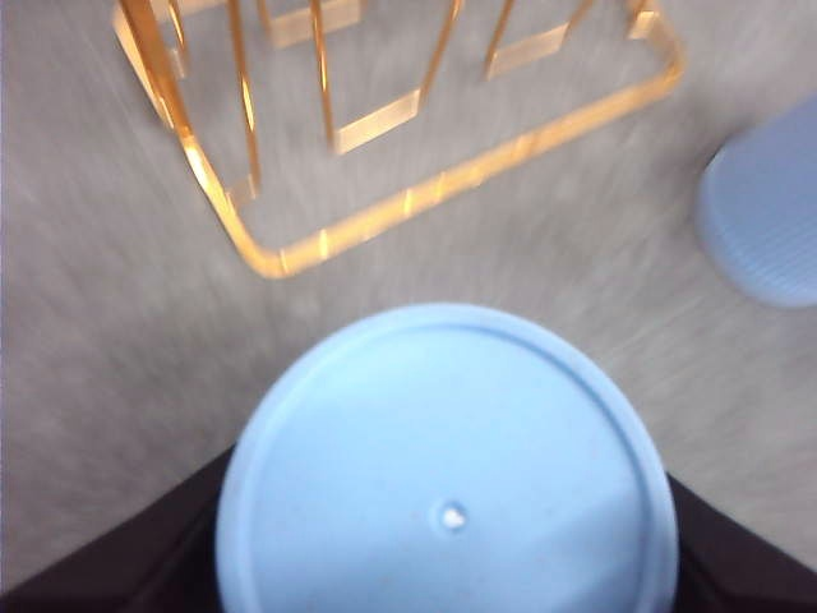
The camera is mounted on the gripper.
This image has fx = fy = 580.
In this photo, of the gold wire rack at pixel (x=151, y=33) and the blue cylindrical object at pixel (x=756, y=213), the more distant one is the blue cylindrical object.
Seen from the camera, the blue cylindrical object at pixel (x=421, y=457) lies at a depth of 84 millimeters.
